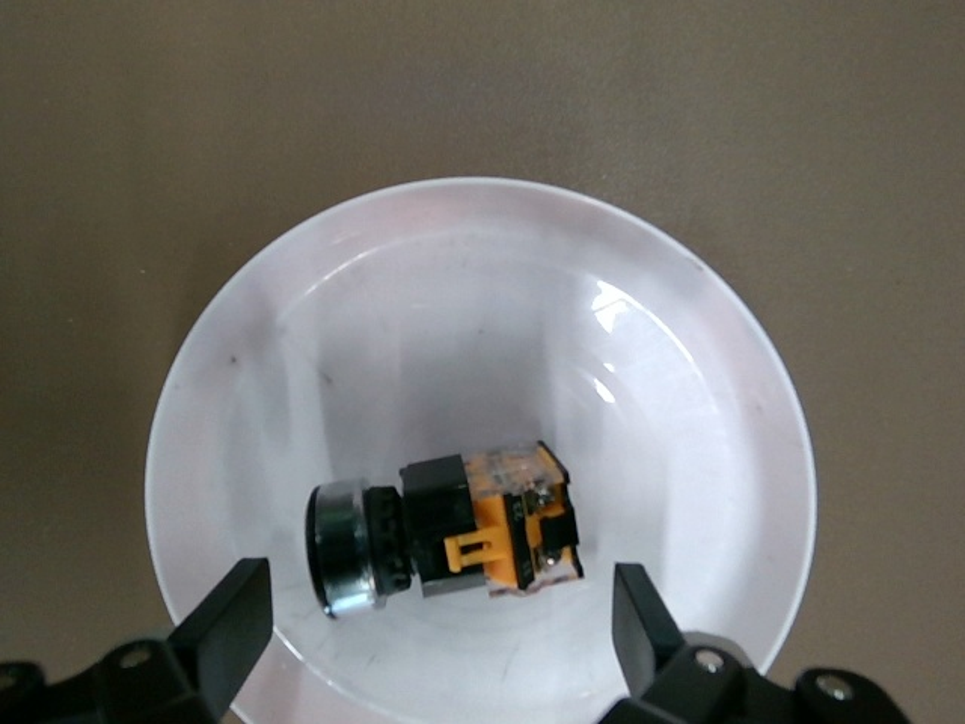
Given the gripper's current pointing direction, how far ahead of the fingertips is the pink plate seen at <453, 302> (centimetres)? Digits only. 1.3
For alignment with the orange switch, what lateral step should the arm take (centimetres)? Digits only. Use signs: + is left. -0.9
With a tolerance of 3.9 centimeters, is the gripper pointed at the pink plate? No.
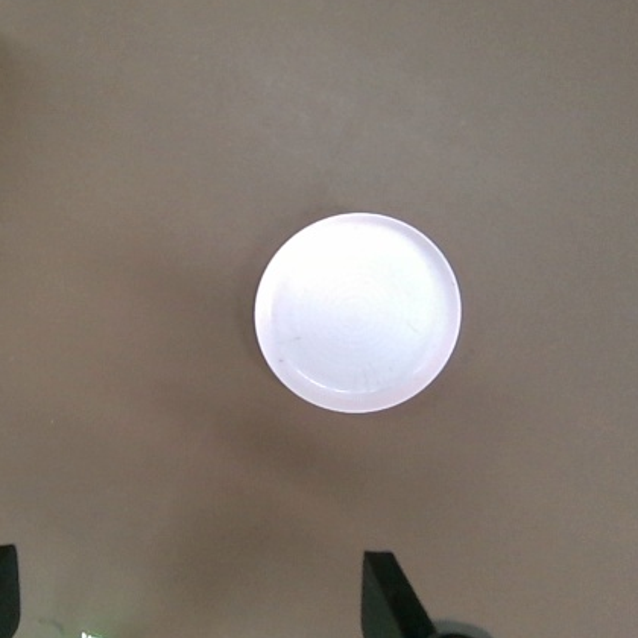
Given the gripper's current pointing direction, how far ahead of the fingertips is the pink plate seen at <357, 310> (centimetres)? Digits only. 39.2
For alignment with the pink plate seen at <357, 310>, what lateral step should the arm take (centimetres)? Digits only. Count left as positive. -12.9
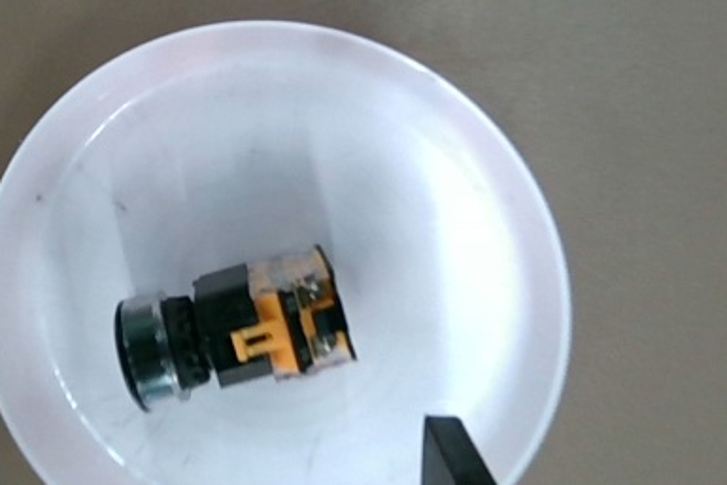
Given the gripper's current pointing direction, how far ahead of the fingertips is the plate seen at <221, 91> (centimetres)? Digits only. 7.7
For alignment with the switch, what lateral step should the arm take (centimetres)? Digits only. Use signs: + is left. -0.5
